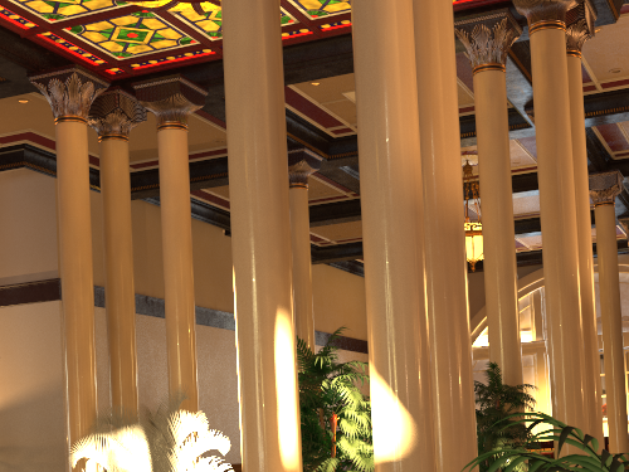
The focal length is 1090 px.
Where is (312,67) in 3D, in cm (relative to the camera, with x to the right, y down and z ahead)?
(-2, -195, 1341)

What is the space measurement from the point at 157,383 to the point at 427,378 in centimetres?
1396

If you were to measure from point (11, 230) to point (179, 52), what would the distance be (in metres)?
5.75

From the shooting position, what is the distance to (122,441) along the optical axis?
12.5 m

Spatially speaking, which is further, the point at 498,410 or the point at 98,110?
the point at 98,110

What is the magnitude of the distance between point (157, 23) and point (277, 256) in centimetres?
693

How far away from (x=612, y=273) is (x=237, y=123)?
13.2m

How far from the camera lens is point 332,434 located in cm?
679

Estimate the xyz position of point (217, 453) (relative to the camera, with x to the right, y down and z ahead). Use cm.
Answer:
(-181, 416, 2089)

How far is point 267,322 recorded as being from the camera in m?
6.32

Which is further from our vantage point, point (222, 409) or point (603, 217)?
point (222, 409)

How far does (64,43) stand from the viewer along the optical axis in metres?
13.2

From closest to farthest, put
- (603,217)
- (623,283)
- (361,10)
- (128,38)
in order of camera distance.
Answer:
1. (361,10)
2. (128,38)
3. (603,217)
4. (623,283)

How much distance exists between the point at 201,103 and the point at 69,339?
10.9 ft

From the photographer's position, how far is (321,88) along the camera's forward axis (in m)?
15.1

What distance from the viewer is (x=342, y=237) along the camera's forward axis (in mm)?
24663

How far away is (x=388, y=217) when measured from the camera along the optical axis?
610 centimetres

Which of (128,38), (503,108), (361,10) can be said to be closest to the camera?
(361,10)

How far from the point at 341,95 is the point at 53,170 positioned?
4.97 metres

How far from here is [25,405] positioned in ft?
56.5

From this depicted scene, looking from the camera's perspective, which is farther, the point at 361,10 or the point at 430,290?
the point at 430,290

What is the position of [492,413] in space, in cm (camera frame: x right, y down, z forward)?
(174, 170, 1034)

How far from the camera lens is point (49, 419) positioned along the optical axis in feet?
55.8
